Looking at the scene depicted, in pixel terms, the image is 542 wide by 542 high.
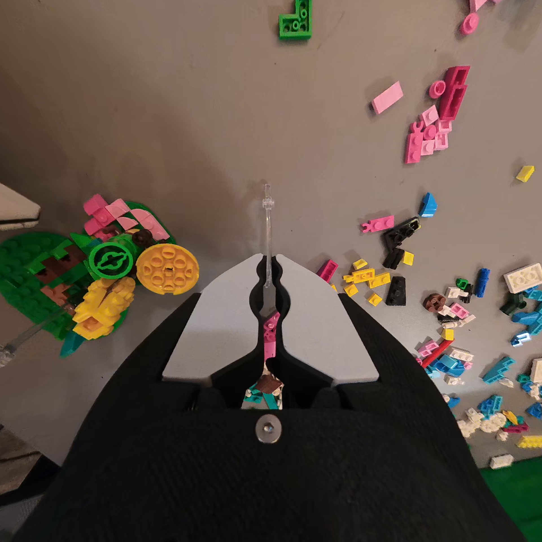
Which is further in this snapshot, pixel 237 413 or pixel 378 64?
pixel 378 64

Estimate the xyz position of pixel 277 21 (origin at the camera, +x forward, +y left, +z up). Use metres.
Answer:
(0.112, -0.003, 0.123)

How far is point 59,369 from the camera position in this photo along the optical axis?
17.3cm

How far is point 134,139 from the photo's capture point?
12.5 cm

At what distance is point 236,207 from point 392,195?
0.339 ft

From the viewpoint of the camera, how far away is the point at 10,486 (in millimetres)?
1176

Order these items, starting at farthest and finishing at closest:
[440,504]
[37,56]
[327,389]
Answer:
1. [37,56]
2. [327,389]
3. [440,504]

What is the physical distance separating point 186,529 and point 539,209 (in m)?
0.26

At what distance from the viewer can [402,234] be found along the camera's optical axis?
15.7 centimetres

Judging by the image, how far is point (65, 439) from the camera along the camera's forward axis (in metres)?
0.20

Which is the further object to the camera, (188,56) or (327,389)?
(188,56)

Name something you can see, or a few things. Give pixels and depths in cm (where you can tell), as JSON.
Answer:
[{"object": "thin clear rod", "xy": [267, 223]}, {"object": "green corner plate", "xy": [294, 23], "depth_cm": 11.0}, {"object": "model", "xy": [111, 261], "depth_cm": 9.8}]

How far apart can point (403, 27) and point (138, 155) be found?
0.16 metres

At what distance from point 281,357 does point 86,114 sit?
15.4 centimetres

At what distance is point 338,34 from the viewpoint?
117 mm

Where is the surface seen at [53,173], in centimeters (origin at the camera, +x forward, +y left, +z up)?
(12.6, 12.1, 5.4)

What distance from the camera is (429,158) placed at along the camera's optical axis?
0.14 m

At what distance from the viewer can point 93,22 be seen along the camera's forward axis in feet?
0.35
